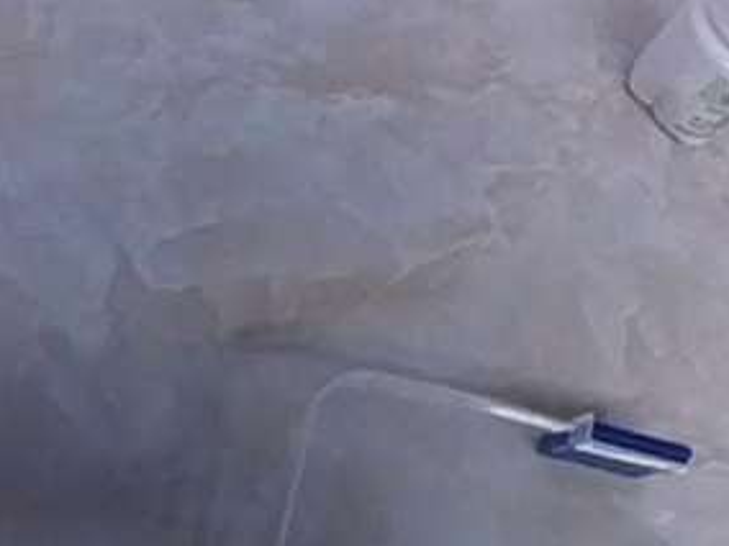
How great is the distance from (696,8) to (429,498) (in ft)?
0.415

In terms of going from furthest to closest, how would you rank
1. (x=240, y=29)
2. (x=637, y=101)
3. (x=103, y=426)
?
1. (x=637, y=101)
2. (x=240, y=29)
3. (x=103, y=426)

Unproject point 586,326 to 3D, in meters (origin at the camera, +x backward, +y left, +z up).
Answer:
(-0.193, -0.048, -0.011)

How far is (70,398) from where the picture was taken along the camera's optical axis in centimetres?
15.6

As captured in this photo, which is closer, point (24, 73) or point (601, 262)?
point (24, 73)

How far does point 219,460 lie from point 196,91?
7.9 cm

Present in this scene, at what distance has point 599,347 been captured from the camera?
0.630 ft

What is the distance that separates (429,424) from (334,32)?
92 millimetres

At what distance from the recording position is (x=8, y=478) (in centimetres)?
14.7

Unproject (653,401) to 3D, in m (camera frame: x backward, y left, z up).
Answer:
(-0.191, -0.063, -0.027)

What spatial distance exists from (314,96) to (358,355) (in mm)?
59

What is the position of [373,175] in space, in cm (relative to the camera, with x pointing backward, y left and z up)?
(-19.2, -0.2, 2.1)

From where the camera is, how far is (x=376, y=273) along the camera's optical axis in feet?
0.601

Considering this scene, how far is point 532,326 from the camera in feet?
0.619

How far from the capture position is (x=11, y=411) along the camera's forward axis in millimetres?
152

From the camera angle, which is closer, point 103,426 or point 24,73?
point 103,426

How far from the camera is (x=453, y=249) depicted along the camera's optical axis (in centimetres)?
19.0

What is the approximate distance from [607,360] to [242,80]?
99 mm

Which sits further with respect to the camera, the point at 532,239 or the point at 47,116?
the point at 532,239

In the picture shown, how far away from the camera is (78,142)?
0.577 feet

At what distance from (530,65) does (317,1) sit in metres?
0.054

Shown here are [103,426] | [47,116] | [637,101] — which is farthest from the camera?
[637,101]

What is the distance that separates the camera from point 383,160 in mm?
194
